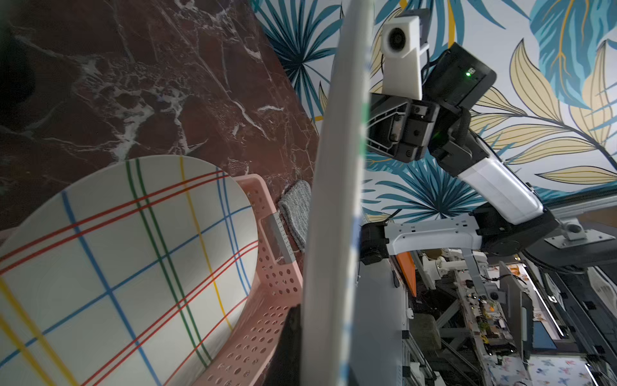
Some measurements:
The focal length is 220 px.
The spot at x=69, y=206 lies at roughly 16 centimetres from the camera.
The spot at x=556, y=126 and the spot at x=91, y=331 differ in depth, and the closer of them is the spot at x=91, y=331.
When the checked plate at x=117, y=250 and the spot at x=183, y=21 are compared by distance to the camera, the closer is the checked plate at x=117, y=250.
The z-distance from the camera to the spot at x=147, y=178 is 20 centimetres.
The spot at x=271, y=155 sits 52 centimetres from the camera.
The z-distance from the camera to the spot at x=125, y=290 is 20 centimetres.
